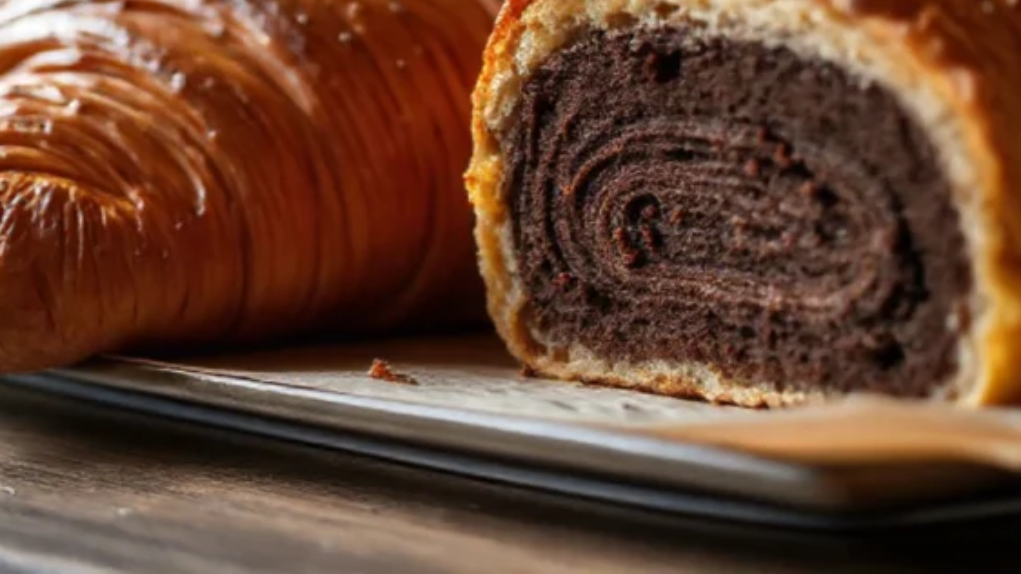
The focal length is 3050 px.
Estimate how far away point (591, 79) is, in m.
0.36
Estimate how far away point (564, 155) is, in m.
0.36
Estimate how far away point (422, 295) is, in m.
0.40
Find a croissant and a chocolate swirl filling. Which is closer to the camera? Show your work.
Croissant: pixel (235, 86), depth ≈ 39.2 cm
Chocolate swirl filling: pixel (733, 215), depth ≈ 34.5 cm
Compare the depths: 34.5 < 39.2
Closer to the camera: chocolate swirl filling
